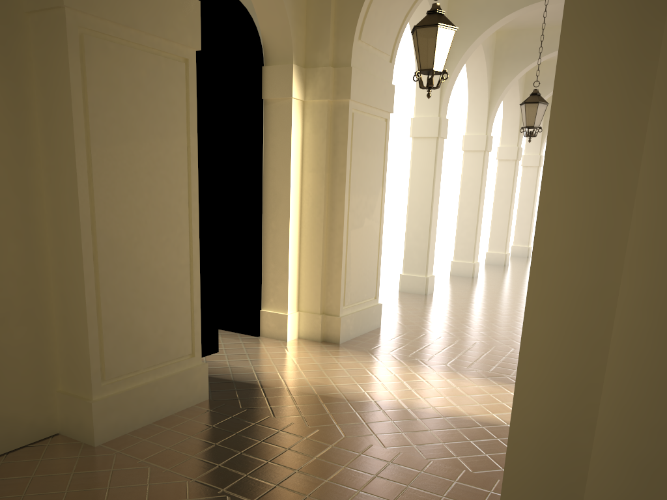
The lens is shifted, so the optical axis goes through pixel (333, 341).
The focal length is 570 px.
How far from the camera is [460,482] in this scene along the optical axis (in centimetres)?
478

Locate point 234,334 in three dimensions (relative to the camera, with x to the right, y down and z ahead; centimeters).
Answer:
(-159, -10, 921)

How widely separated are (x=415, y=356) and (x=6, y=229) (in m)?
5.53

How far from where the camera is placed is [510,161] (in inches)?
760

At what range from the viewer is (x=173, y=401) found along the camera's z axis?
5916mm

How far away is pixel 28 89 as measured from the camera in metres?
4.60

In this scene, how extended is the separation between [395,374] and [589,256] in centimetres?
483

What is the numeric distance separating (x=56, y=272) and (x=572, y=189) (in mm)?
4208

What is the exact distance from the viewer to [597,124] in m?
2.71

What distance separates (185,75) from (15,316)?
273 centimetres

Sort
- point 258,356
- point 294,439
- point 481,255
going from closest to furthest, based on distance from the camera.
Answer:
point 294,439 → point 258,356 → point 481,255

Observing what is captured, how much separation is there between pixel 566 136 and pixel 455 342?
22.0ft

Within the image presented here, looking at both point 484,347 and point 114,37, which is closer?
point 114,37

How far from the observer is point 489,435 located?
5.75 metres

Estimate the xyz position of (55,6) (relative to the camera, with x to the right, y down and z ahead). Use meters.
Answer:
(-2.10, -2.52, 4.30)

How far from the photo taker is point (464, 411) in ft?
20.8

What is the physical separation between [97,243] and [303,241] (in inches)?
169

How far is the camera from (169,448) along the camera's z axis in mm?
5173

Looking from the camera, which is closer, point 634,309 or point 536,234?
point 634,309

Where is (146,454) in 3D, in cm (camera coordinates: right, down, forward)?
(-165, 100, 503)

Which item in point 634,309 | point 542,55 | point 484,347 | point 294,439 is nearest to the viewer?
point 634,309

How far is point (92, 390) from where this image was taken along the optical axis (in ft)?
16.7

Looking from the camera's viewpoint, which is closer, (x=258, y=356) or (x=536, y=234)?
(x=536, y=234)
